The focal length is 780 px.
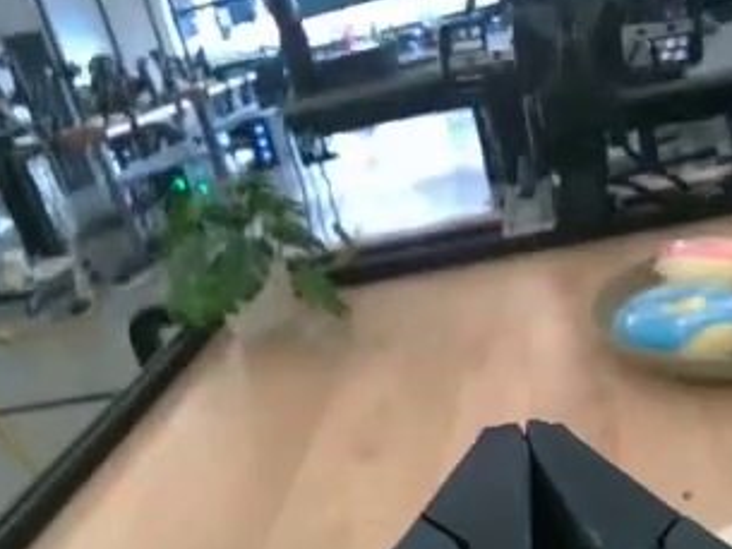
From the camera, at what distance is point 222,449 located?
516 mm

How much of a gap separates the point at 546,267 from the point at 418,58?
719mm

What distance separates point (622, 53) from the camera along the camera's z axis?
0.545m

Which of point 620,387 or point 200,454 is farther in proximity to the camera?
point 200,454

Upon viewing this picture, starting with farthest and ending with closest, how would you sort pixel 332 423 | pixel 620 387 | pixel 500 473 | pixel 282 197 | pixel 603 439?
pixel 282 197, pixel 332 423, pixel 620 387, pixel 603 439, pixel 500 473

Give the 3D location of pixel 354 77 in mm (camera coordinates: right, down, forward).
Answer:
(-16, -311, 1253)

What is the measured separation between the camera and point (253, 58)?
4.310 metres

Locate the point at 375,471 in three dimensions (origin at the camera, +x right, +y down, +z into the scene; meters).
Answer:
(0.006, 0.113, 0.442)

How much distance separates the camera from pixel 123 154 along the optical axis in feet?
13.860

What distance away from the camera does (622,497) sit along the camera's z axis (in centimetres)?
7.7

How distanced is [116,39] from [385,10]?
3.266 metres

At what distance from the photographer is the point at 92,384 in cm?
267.3

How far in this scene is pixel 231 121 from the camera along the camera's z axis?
175.15 inches

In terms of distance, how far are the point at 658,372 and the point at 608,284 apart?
113 mm

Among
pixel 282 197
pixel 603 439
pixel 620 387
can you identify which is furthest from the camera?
pixel 282 197

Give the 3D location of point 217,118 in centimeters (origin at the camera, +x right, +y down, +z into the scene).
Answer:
(-80.5, -85.4, 441.0)

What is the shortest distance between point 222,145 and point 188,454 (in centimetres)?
405.1

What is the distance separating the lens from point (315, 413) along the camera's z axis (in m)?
0.527

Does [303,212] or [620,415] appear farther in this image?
[303,212]

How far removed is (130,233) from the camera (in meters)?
4.015

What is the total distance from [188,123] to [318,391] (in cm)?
403.6

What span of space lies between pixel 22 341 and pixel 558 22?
3.225m

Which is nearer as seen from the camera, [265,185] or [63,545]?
[63,545]
